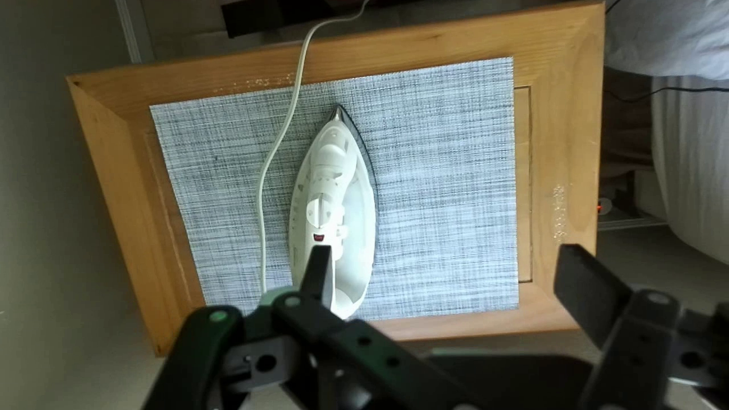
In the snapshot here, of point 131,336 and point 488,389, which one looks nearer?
point 488,389

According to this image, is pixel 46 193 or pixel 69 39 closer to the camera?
pixel 46 193

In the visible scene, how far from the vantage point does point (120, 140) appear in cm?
54.8

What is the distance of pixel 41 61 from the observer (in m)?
0.748

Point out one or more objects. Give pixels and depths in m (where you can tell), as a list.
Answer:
- round dial [318, 210]: 0.421 m
- pale cord [259, 193]
- grey woven mat [444, 170]: 0.529 m
- white iron [328, 188]: 0.431 m
- small wooden table [569, 143]: 0.509 m

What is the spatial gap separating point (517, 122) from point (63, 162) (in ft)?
2.506

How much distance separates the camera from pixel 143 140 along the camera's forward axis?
0.546 m

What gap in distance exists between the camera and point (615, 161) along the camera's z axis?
914 millimetres

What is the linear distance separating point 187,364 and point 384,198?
18.20 inches

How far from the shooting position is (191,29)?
1.098m

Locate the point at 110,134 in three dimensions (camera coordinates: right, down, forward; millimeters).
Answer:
(-335, -95, 547)

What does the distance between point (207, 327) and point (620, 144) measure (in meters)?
0.996

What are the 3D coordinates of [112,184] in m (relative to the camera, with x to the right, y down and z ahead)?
(-0.346, -0.031, 0.569)

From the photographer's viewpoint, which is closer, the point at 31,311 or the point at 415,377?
the point at 415,377

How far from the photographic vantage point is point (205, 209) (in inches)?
22.43

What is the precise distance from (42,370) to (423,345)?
56.6 cm

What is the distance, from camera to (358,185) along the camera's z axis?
495 millimetres

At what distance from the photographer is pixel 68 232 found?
0.722m
